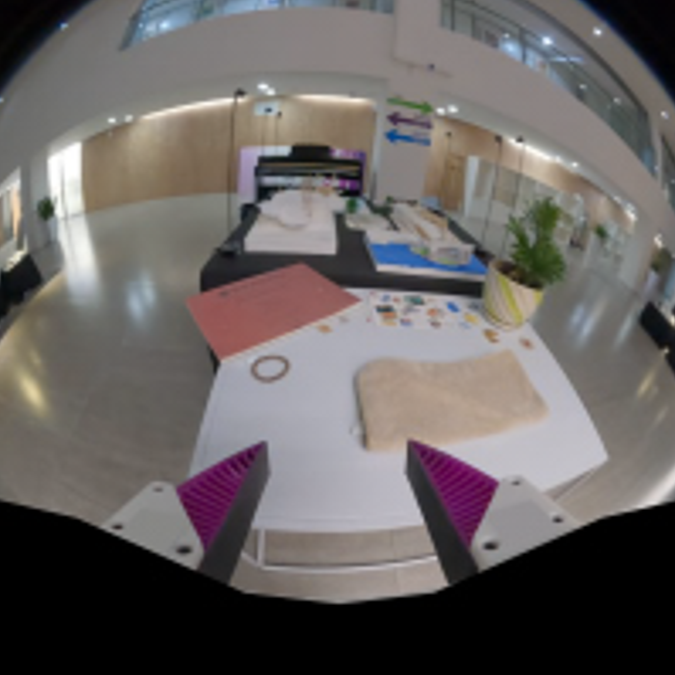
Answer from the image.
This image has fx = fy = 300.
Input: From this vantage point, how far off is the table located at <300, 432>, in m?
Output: ~0.442 m
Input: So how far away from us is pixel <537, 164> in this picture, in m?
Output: ~4.574 m
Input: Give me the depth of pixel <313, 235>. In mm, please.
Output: ~1052 mm
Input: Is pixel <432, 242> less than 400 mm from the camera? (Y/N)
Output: N
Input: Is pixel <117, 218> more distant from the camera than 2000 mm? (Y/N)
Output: Y
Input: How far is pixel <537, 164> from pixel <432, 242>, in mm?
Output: ~6495 mm
